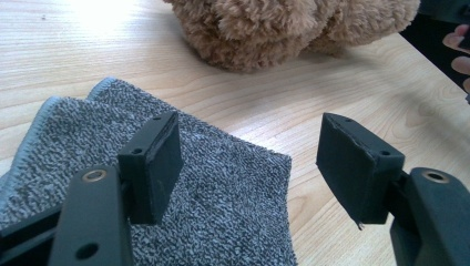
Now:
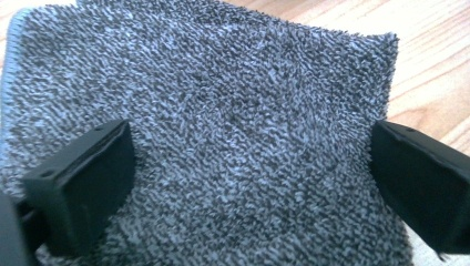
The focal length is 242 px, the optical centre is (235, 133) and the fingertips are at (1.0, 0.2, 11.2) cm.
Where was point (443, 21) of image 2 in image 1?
[306, 150]
